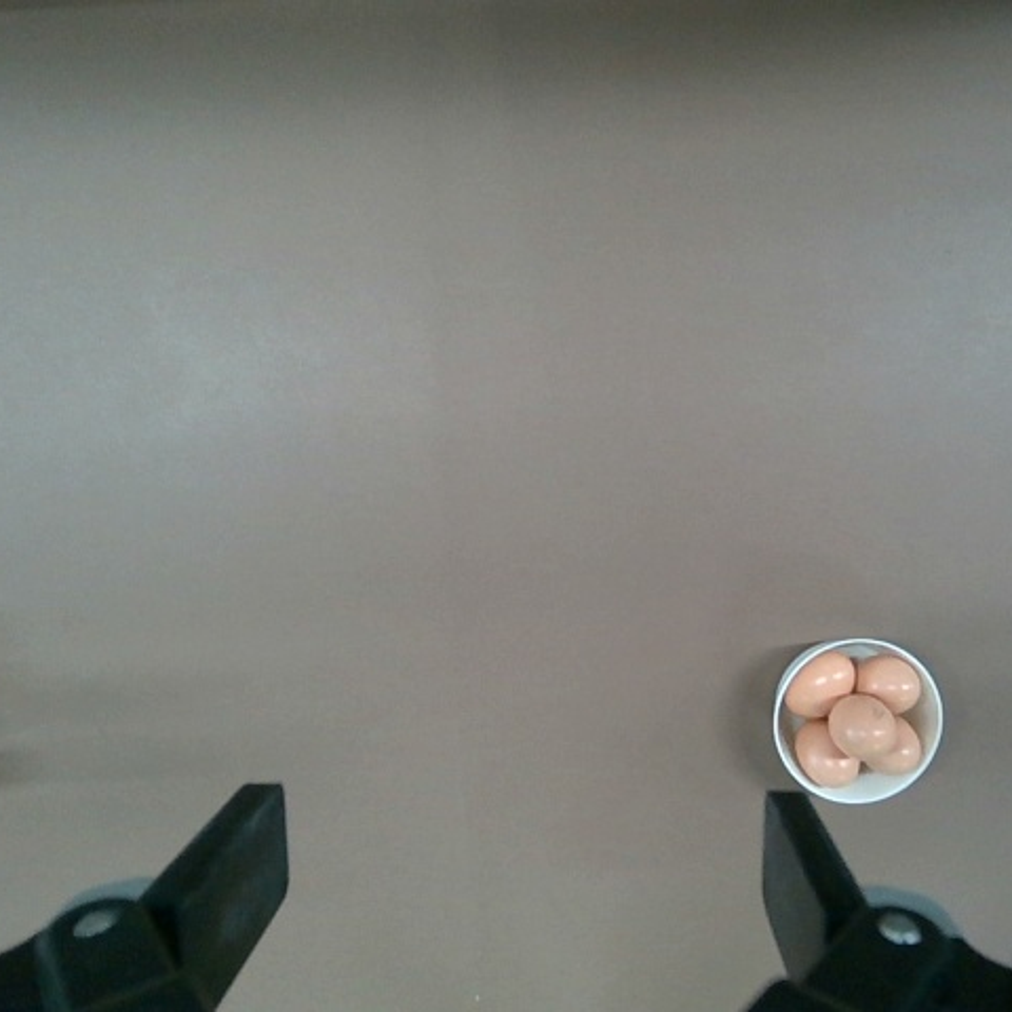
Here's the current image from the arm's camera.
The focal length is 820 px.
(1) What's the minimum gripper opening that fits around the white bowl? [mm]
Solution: 116 mm
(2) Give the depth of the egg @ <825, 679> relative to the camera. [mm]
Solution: 569 mm
